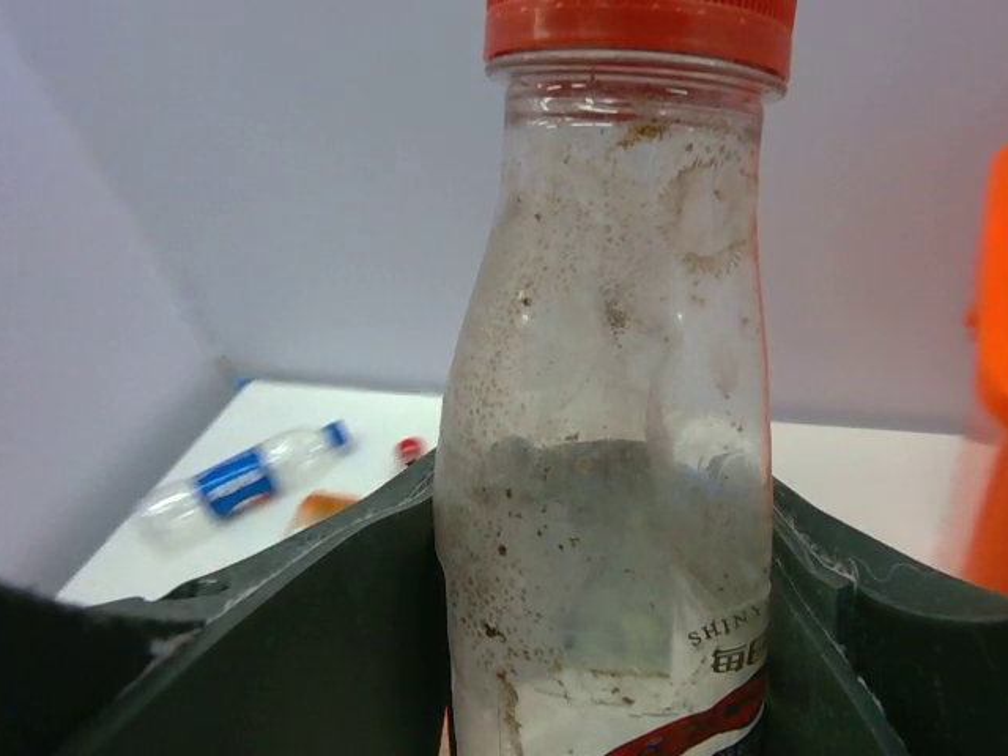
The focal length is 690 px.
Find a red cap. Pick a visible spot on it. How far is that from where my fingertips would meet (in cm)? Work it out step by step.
Where the fingertips would meet: at (590, 461), depth ≈ 14.9 cm
Red cap: at (718, 32), depth ≈ 7.7 cm
Forward = object depth - fingertip depth = 7.7 - 14.9 = -7.2 cm
Right of the fingertips ≈ 1.6 cm
Down from the fingertips ≈ -5.7 cm
Total distance = sqrt(forward^2 + right^2 + down^2) = sqrt((-7.2)^2 + 1.6^2 + (-5.7)^2) = 9.3 cm
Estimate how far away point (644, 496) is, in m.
0.09
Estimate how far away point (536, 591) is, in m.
0.09
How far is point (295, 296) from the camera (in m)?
0.87
